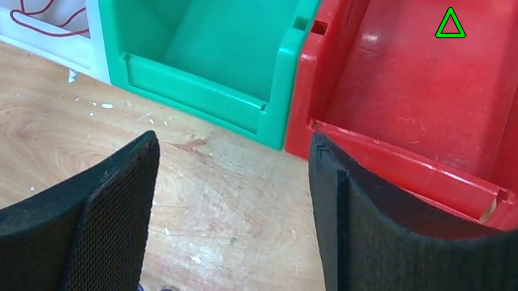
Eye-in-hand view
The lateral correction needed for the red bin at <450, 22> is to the right.
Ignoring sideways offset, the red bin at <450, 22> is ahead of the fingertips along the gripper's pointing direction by 4.8 in.
